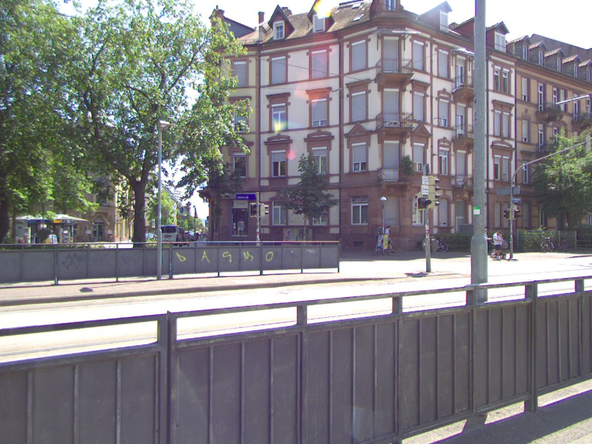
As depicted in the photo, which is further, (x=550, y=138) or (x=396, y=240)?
(x=550, y=138)

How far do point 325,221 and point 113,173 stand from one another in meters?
16.7

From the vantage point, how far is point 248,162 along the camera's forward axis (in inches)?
1347

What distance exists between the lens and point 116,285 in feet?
31.3

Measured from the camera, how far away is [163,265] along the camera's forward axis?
11519 mm

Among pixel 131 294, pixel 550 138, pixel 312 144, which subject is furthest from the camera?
pixel 550 138

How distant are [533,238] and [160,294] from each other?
30.5 m

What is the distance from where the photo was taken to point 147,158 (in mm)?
17950

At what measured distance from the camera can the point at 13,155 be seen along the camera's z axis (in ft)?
59.4

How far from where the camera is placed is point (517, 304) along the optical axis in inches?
334

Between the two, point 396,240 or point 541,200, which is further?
point 541,200

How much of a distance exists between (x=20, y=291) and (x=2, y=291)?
39 cm

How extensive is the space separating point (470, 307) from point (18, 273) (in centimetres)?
986

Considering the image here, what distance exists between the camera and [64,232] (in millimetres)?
42972

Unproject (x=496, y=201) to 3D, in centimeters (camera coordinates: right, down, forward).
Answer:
(1693, -162, 3716)

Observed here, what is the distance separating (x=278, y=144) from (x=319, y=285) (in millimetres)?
24126

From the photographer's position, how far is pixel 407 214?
31049mm

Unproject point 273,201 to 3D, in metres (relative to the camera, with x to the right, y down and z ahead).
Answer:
(-1.88, -1.64, 34.68)

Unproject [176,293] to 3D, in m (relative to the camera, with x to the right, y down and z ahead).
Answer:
(-2.69, 1.55, 9.39)

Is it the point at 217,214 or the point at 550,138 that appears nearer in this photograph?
the point at 217,214

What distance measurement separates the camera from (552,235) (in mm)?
33250

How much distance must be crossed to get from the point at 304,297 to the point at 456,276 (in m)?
6.56

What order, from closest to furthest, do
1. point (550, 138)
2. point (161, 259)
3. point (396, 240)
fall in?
1. point (161, 259)
2. point (396, 240)
3. point (550, 138)
